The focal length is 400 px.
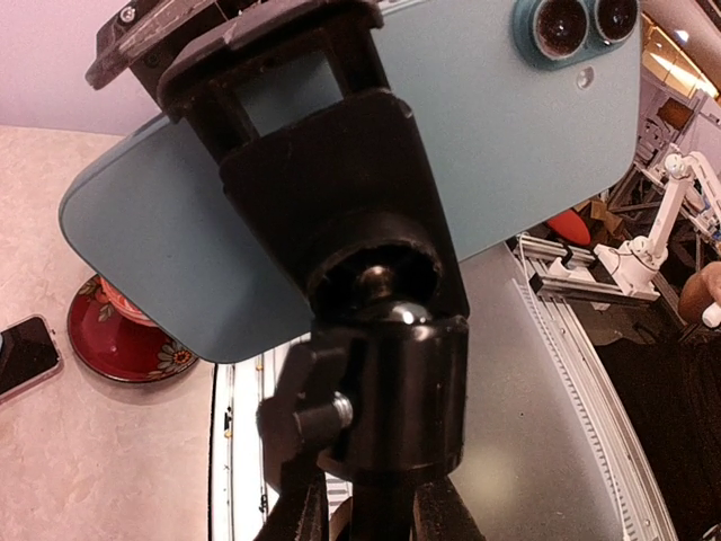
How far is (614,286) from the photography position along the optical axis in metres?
0.759

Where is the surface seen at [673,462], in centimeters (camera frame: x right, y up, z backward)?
(52.1, -31.9, -46.7)

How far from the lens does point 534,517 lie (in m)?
0.351

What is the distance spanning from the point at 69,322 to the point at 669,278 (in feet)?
13.624

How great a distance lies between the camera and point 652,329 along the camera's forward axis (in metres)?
2.514

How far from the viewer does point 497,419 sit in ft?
1.438

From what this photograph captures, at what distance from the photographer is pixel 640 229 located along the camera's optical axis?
114.03 inches

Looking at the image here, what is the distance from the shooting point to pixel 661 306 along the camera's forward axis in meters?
2.831

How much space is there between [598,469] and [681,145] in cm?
339.3

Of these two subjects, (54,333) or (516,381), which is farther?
(516,381)

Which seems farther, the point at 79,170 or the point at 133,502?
the point at 79,170

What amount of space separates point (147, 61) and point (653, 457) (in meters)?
0.754

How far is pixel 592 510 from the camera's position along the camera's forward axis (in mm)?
373

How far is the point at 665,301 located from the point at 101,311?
3836 millimetres

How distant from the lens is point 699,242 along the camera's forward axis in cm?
226.0

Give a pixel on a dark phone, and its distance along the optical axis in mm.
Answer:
[21, 354], 281 mm

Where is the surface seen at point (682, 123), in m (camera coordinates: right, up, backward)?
(2.641, 1.222, -2.370)
